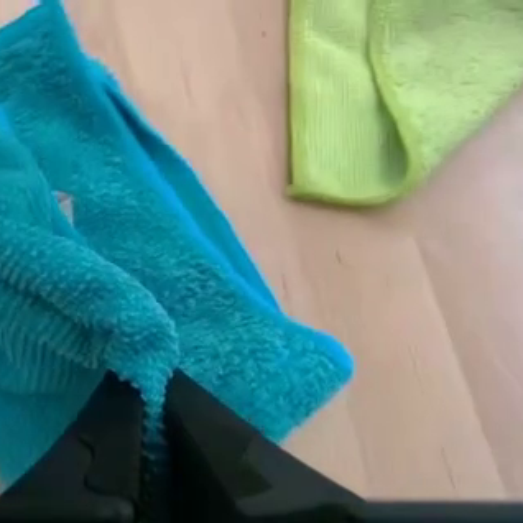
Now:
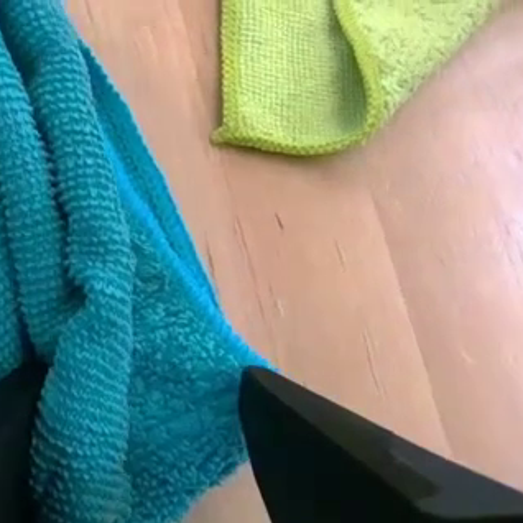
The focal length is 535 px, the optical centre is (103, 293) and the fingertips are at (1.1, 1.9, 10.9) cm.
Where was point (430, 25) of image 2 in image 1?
[460, 102]
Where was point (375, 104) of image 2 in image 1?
[414, 166]
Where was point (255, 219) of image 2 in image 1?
[320, 254]
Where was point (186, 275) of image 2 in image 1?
[253, 293]
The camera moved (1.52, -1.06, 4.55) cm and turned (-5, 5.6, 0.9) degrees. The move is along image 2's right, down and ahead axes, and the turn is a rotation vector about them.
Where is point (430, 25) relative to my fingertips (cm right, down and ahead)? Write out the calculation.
In image 1: (460, 102)
Lens distortion: small
Without the rotation = (460, 102) rotated by (5, -5.6, -0.9) degrees = (396, 55)
Parallax in x = 396 - 430 = -34 px
Pixels from centre = 396 - 103 = 293 px
Depth = (focal length × move right - pixels from centre × move ahead) / parallax = (535 × 1.52 - 293 × 4.55) / (-34) = (813.2 - 1333.15) / (-34) = -519.95 / (-34) = 15.3 cm
Right of the camera = (x - centre x) × depth / focal length = (430 - 103) × 15.3 / 535 = 9.4 cm
Down from the camera = (y - centre y) × depth / focal length = (25 - 293) × 15.3 / 535 = -7.7 cm
Offset = (right, down, depth) - fingertips = (9.4, -7.7, 15.3) - (1.1, 1.9, 10.9) = (8.3, -9.6, 4.4) cm
Would closing now pinch that exact spot? no
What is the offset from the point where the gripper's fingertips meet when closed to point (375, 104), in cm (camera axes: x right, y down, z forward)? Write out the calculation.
In image 1: (414, 166)
Lens distortion: small
Without the rotation = (414, 166) rotated by (5, -5.6, -0.9) degrees = (352, 119)
Parallax in x = 352 - 375 = -23 px
Pixels from centre = 352 - 103 = 249 px
Depth = (focal length × move right - pixels from centre × move ahead) / parallax = (535 × 1.52 - 249 × 4.55) / (-23) = (813.2 - 1132.95) / (-23) = -319.75 / (-23) = 13.9 cm
Right of the camera = (x - centre x) × depth / focal length = (375 - 103) × 13.9 / 535 = 7.1 cm
Down from the camera = (y - centre y) × depth / focal length = (104 - 293) × 13.9 / 535 = -4.9 cm
Offset = (right, down, depth) - fingertips = (7.1, -4.9, 13.9) - (1.1, 1.9, 10.9) = (6.0, -6.8, 3.0) cm
Would closing now pinch that exact spot? no
